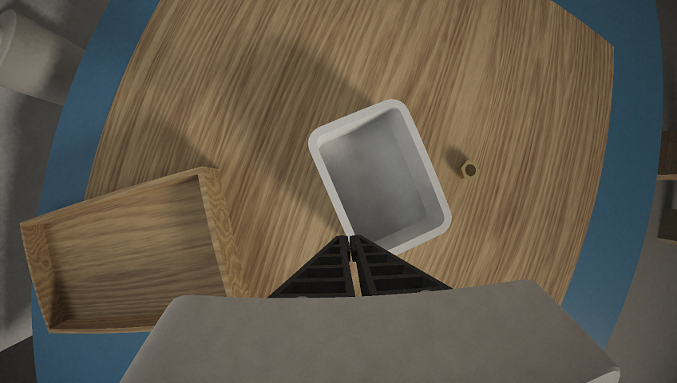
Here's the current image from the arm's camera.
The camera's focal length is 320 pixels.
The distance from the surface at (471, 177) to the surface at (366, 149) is 7.5 centimeters.
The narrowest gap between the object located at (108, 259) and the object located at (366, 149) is 6.5 centimeters.
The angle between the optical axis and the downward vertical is 2 degrees.
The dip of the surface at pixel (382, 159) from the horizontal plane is 0 degrees.
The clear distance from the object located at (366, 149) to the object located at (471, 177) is 2.9 centimeters.
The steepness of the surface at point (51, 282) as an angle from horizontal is 90 degrees.
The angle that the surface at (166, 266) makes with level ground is 0 degrees.
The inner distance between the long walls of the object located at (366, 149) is 5.0 centimeters.
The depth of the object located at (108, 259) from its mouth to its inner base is 2.7 centimeters.
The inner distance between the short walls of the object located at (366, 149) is 7.2 centimeters.
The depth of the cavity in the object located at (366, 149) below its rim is 3.6 centimeters.
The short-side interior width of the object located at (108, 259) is 9.1 centimeters.
